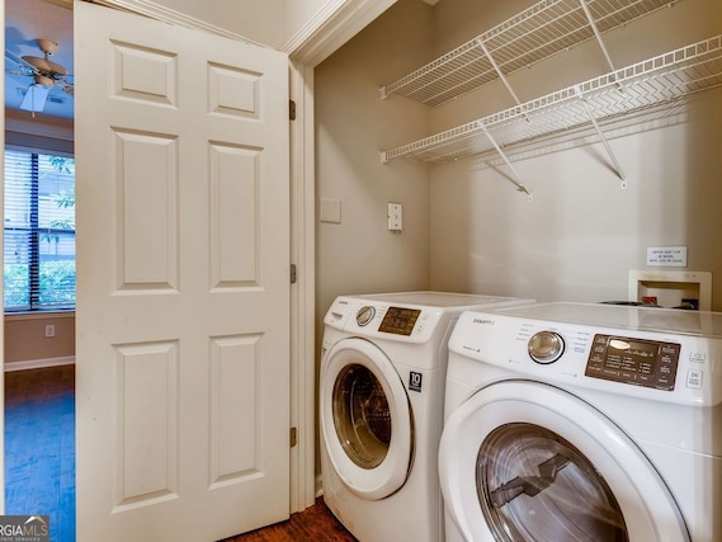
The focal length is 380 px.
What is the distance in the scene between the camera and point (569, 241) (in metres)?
1.56

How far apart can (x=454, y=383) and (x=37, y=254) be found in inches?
183

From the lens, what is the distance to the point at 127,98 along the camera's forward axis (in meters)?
1.34

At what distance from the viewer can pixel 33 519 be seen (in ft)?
4.04

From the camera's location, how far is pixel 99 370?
4.27ft

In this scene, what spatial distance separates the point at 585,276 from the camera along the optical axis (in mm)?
1507

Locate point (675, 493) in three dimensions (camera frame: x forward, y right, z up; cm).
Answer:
(64, 55, -39)

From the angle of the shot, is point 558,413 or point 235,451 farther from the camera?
point 235,451

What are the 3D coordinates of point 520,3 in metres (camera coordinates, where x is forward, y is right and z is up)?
(1.68, 0.71, 1.19)

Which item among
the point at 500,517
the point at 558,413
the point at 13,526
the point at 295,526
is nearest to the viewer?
the point at 558,413

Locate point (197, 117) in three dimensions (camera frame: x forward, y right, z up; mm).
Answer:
(1438, -601, 566)

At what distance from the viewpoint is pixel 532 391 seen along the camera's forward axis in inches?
32.2

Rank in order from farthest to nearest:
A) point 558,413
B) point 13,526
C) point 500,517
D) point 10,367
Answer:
point 10,367 > point 13,526 > point 500,517 > point 558,413

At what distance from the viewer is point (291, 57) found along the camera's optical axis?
1633 mm

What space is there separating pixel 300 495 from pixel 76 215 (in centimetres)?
139

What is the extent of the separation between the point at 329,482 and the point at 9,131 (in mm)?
4560

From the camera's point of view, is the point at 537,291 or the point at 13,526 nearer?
the point at 13,526

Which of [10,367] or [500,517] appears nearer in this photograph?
[500,517]

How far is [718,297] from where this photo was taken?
3.85ft

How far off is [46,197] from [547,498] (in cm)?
500

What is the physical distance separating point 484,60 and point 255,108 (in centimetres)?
104

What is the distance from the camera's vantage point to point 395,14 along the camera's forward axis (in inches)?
81.6

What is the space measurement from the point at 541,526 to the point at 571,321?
510mm
